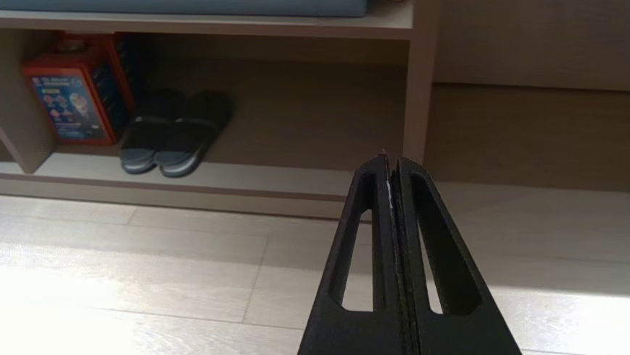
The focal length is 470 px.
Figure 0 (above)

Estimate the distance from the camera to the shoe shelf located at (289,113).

approx. 1139 millimetres

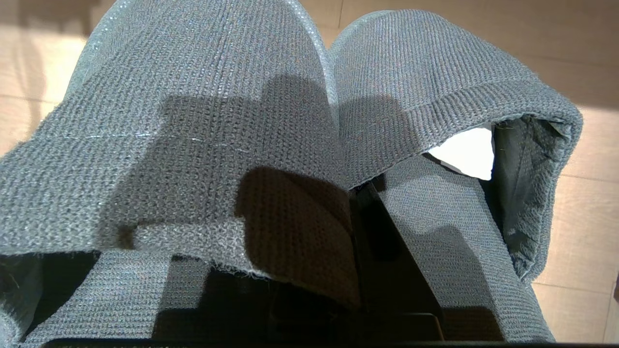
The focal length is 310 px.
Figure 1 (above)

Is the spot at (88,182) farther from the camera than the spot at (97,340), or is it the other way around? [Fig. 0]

the spot at (88,182)

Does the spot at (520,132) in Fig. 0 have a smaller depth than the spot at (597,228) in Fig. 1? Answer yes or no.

no

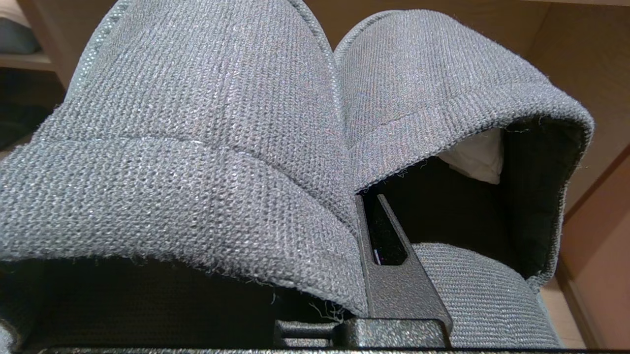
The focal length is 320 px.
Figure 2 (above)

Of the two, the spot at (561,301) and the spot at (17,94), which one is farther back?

the spot at (17,94)

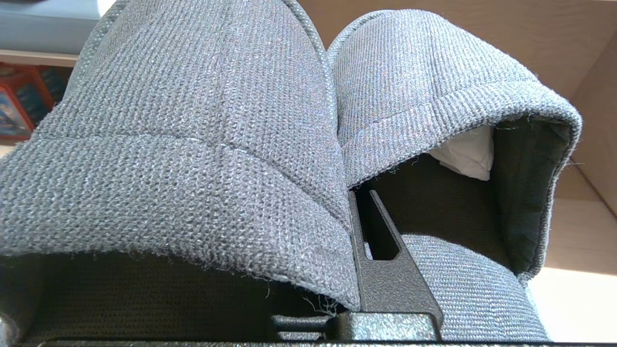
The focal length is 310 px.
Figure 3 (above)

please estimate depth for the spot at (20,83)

approx. 942 millimetres

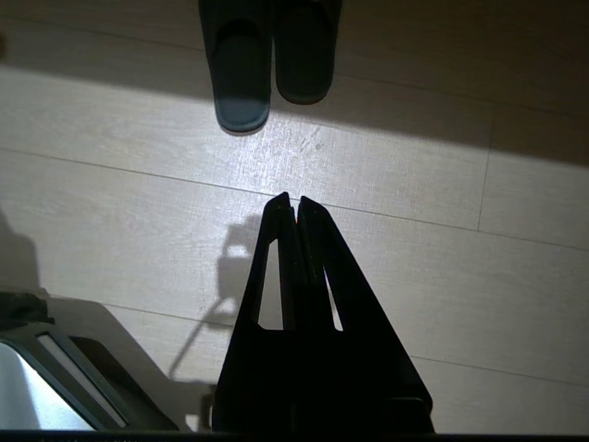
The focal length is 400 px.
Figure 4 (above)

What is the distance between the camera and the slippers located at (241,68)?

approx. 559 millimetres

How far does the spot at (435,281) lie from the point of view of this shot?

approx. 591 millimetres

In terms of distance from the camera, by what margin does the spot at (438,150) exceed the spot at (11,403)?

approx. 295 millimetres

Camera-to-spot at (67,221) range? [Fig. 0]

approx. 1043 millimetres

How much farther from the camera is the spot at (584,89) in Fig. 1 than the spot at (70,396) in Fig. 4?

200 millimetres

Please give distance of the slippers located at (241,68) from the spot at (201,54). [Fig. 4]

approx. 73 millimetres

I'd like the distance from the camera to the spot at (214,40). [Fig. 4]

approx. 549 millimetres

